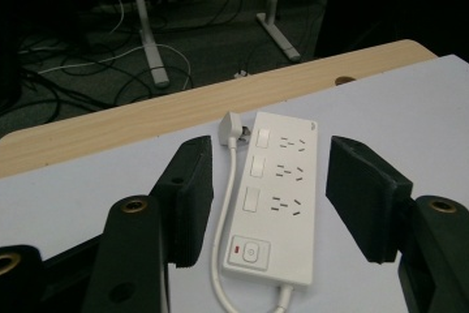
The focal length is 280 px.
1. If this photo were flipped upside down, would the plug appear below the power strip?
Yes
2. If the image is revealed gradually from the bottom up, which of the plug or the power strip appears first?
The power strip
